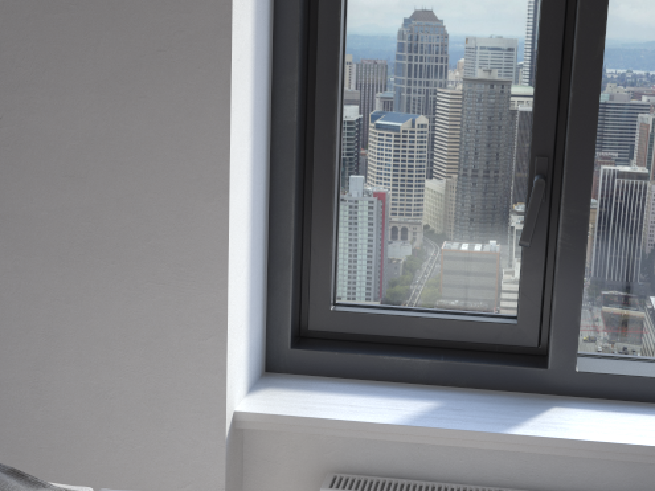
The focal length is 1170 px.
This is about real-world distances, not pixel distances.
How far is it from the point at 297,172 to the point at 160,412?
0.60 meters

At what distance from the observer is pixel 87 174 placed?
2237 mm

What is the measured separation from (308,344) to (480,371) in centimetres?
39

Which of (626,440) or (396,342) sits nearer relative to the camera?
(626,440)

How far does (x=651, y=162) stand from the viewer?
98.7 inches

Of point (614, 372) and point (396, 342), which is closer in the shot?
point (614, 372)

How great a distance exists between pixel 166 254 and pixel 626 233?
3.30 ft

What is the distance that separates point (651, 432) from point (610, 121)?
2.22 feet

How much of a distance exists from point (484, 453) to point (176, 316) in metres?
0.68

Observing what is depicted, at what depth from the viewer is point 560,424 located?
7.60 ft

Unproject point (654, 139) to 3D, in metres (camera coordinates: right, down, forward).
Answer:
(0.70, -0.23, 2.50)

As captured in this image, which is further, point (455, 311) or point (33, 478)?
point (455, 311)

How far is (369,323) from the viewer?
2.63m

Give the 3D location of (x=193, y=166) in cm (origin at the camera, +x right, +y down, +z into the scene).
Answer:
(-25, -15, 220)

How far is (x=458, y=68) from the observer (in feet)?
8.35

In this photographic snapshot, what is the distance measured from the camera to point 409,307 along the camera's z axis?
2654 millimetres

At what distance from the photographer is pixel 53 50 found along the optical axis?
2207mm

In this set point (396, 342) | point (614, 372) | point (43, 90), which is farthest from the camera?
point (396, 342)

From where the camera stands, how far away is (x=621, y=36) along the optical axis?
2.48 m

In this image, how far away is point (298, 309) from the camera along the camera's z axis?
104 inches

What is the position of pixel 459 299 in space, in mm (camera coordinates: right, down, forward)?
(298, 122, 2630)

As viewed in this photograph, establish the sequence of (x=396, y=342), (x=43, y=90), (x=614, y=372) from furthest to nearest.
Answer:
1. (x=396, y=342)
2. (x=614, y=372)
3. (x=43, y=90)

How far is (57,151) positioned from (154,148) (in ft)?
0.61
